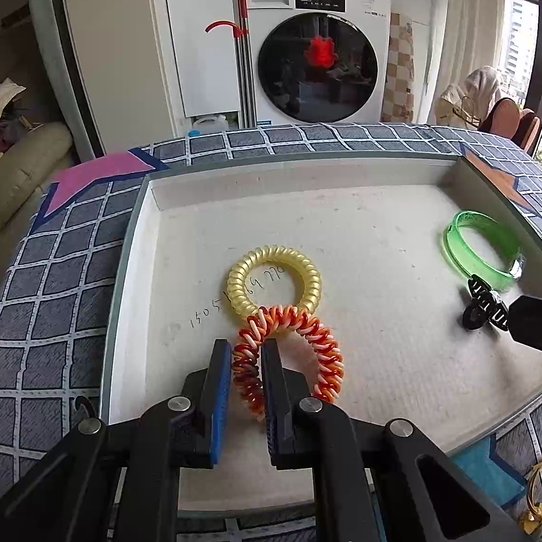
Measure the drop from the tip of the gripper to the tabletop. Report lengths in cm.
The tips are 1.7 cm up.
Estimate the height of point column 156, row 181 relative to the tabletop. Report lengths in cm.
It's 2.9 cm up.
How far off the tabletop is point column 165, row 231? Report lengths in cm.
It's 0.0 cm up.
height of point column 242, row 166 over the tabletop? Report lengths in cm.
Its height is 2.9 cm.
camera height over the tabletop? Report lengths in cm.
It's 14.0 cm up.
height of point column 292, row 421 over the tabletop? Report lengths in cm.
It's 5.4 cm up.
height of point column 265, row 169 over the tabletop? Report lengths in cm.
It's 2.5 cm up.
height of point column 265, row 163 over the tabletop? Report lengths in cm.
Its height is 3.0 cm.
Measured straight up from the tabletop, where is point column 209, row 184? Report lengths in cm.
It's 1.9 cm up.
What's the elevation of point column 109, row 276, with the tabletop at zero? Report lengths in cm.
Its height is 0.0 cm.
